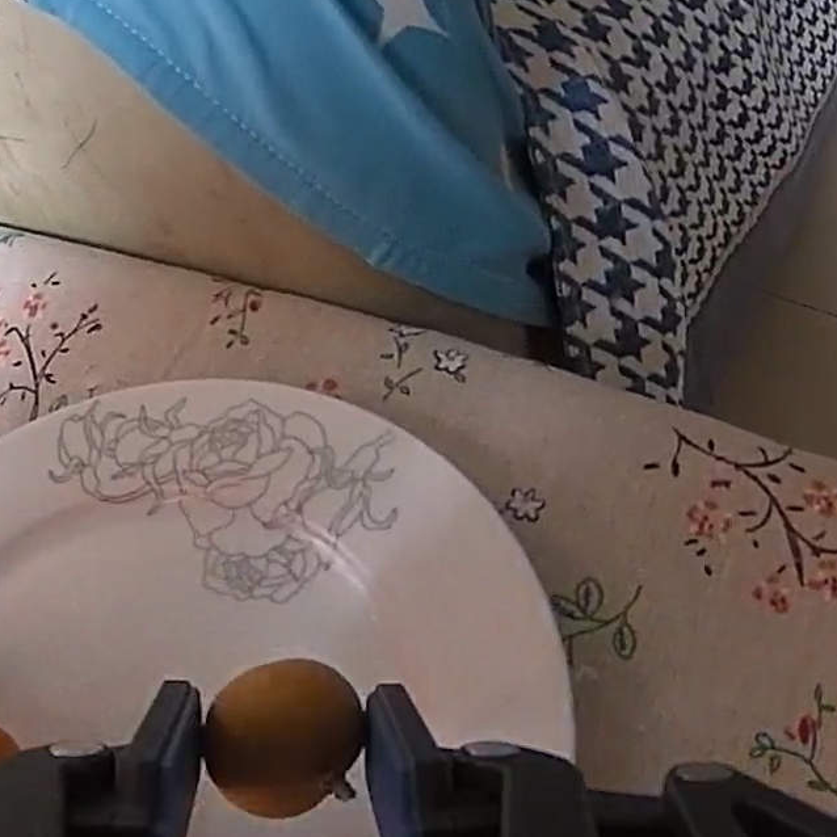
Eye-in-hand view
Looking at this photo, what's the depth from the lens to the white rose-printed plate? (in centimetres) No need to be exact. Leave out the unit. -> 24
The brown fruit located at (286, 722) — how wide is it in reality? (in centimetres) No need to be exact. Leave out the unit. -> 2
